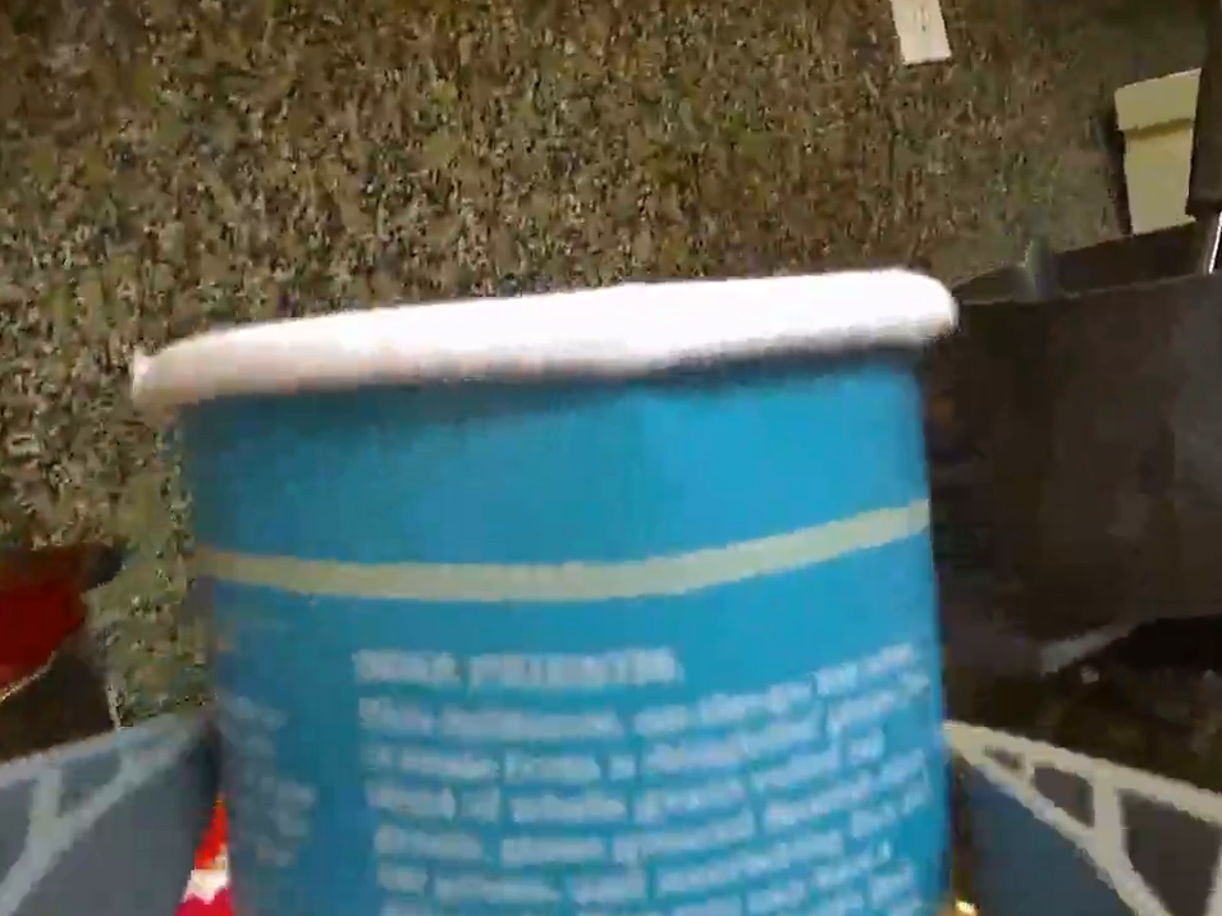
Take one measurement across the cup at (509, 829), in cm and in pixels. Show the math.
Actual size ≈ 6.3 cm
Edge pixels: (229, 858), (950, 786)
Size in the image = √((950 − 229)² + (858 − 786)²) = 725 px
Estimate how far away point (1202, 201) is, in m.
0.421
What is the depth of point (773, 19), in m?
0.907
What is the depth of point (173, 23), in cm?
60.0
